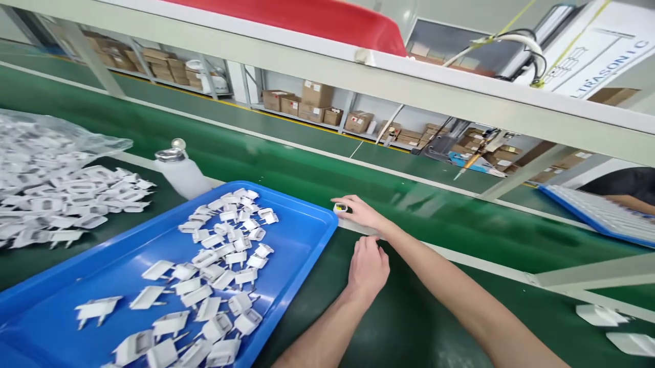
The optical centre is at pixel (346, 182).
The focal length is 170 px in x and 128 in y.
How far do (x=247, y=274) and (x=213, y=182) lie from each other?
327mm

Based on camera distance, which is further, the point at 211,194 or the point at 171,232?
the point at 211,194

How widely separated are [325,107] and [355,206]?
3093mm

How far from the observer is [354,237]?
1.417 ft

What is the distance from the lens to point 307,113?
10.031 ft

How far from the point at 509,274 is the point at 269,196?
699 mm

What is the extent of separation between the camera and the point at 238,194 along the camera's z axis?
1.491 feet

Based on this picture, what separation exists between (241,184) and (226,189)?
0.040 meters

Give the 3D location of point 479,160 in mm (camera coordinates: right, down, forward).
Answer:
(971, -215, 1213)

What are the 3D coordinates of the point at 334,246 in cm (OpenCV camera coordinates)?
(-3.0, 20.6, 40.6)

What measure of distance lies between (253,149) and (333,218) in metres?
0.719

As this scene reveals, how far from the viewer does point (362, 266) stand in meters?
0.325

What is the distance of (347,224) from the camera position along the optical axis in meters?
0.458

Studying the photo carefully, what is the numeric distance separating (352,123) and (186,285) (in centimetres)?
328.2

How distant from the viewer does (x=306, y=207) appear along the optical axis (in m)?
0.458

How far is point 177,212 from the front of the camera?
0.365 meters

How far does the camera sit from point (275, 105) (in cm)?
304.7

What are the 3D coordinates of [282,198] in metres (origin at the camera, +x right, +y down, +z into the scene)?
(-0.181, 0.058, 0.467)

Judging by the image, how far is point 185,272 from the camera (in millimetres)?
291
